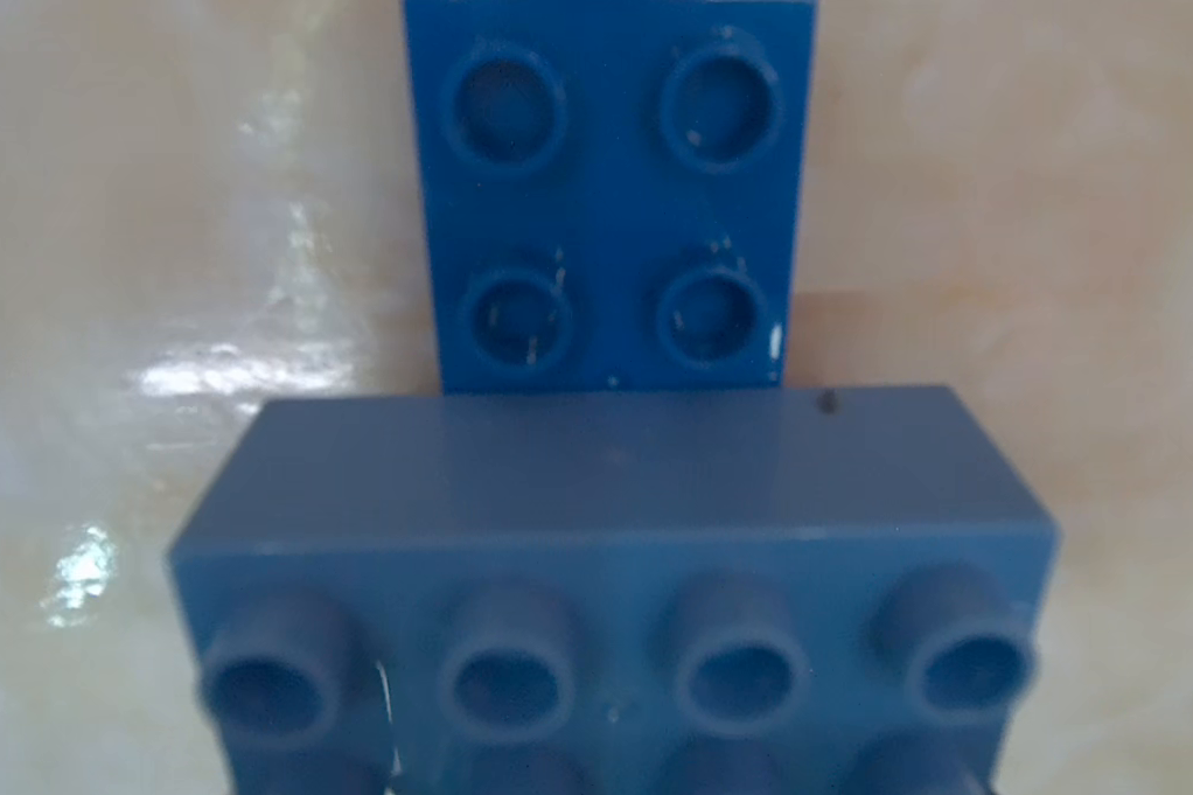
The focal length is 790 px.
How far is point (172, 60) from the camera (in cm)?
7.5
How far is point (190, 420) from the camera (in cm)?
9.0
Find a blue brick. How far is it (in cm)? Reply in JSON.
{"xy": [639, 227], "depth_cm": 6.8}
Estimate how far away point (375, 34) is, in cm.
7.5
